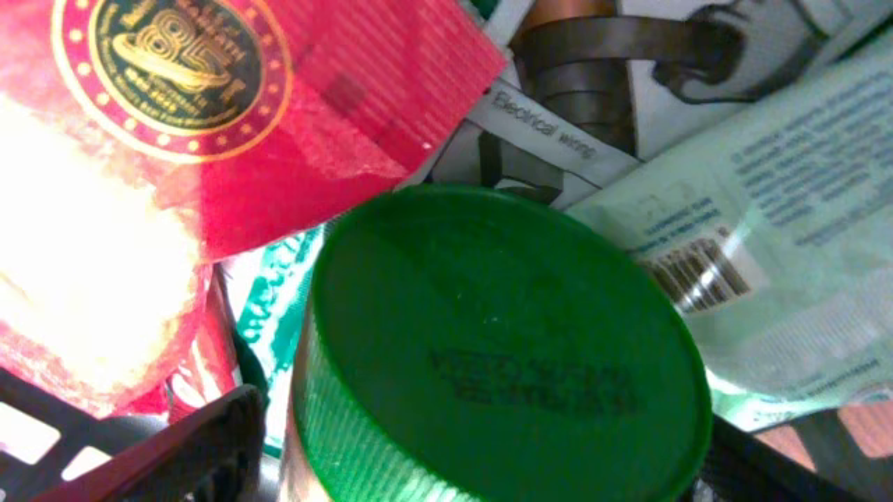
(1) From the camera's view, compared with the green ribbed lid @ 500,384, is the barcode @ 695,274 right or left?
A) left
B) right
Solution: B)
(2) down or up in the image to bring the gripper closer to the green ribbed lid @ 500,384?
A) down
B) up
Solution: B)
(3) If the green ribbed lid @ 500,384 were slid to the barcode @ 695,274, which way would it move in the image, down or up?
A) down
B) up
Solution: B)
